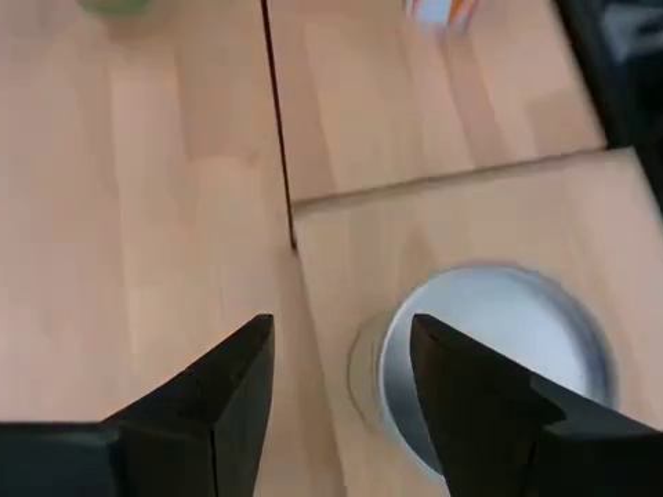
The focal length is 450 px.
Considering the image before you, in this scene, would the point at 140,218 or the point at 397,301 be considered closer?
the point at 397,301

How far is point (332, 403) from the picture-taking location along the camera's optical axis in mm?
216

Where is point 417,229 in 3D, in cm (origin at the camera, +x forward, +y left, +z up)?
(24.4, -4.6, 1.0)

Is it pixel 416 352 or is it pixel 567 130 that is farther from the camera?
pixel 567 130

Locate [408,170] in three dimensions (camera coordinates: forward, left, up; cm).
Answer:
(30.3, -5.0, 5.2)

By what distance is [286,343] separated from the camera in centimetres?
26.7

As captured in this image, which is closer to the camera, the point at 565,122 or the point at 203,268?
the point at 203,268

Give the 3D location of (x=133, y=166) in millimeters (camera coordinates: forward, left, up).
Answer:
(291, 133, 55)

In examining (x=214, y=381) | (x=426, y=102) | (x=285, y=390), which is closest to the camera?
(x=214, y=381)

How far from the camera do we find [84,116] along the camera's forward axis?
29.9 centimetres

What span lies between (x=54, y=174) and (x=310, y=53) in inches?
7.74

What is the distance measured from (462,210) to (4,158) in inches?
11.74

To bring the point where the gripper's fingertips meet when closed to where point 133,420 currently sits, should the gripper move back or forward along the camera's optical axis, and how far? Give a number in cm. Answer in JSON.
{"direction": "back", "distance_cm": 5.4}

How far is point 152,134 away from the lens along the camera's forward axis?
0.980 feet

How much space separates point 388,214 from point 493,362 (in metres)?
0.17

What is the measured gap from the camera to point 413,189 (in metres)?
0.25

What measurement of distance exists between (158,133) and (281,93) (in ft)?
0.29

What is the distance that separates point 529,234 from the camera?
247mm

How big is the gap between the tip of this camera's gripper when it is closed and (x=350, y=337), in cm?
11.9

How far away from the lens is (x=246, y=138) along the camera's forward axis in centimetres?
30.2

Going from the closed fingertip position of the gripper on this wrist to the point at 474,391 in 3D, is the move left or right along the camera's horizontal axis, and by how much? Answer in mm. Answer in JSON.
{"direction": "right", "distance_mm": 21}

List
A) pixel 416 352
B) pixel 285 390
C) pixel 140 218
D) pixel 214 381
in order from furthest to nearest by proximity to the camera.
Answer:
pixel 140 218
pixel 285 390
pixel 416 352
pixel 214 381

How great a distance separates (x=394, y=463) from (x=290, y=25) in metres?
0.30

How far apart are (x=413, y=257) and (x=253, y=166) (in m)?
0.13

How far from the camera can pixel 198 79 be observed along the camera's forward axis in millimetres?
312

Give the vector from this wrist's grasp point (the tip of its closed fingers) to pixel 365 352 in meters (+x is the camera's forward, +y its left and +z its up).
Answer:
(0.114, -0.014, -0.032)

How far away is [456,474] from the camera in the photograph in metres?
0.08
